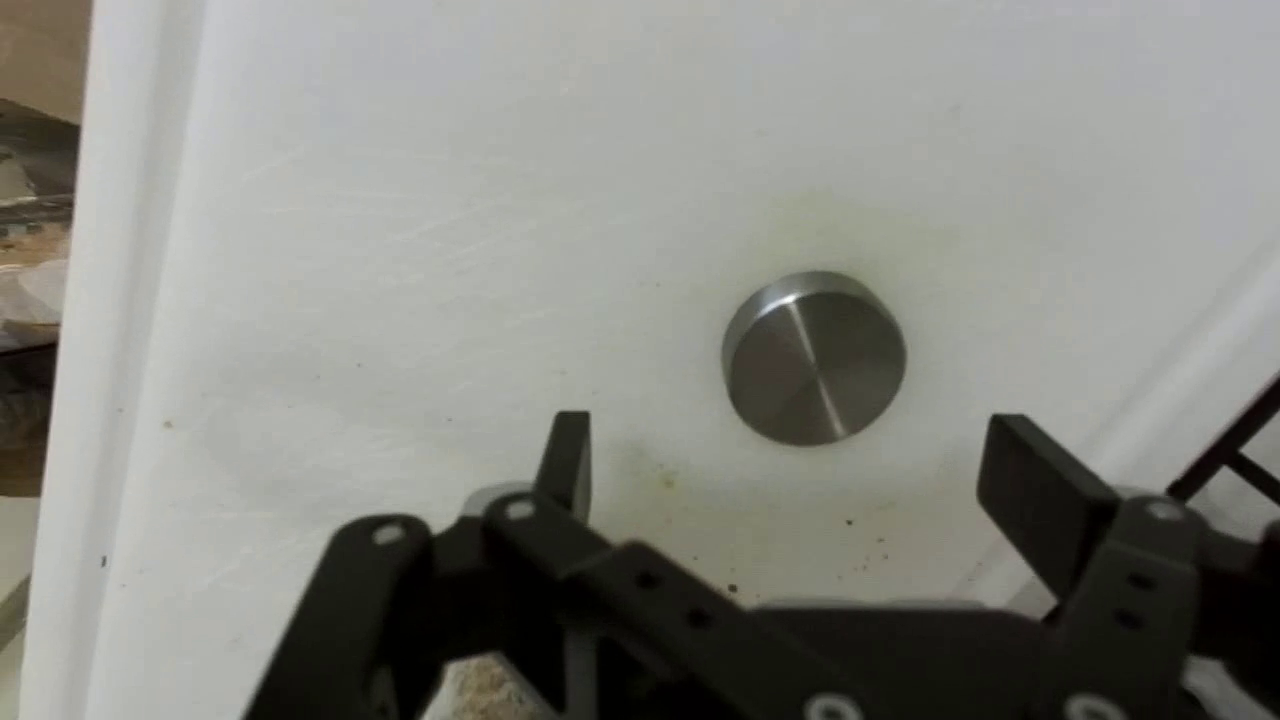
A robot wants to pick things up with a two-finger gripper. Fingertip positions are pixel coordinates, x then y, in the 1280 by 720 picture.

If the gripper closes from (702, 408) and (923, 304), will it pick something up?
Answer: Yes

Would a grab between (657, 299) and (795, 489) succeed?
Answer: No

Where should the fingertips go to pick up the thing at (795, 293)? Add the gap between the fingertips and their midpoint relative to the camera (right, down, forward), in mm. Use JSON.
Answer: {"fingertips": [[693, 412], [935, 303]], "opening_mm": 67, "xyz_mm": [43, -1, 191]}

